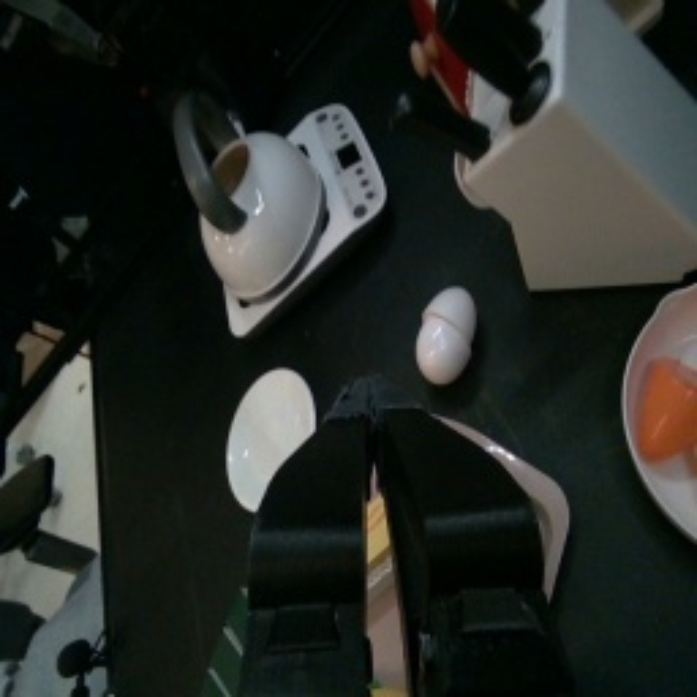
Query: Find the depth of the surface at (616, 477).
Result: Roughly 25.2 cm.
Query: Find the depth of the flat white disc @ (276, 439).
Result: Roughly 39.0 cm.
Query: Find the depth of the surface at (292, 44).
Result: Roughly 61.6 cm.
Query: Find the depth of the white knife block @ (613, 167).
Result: Roughly 22.7 cm.
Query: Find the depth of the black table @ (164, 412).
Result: Roughly 49.8 cm.
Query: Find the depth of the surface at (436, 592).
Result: Roughly 7.2 cm.
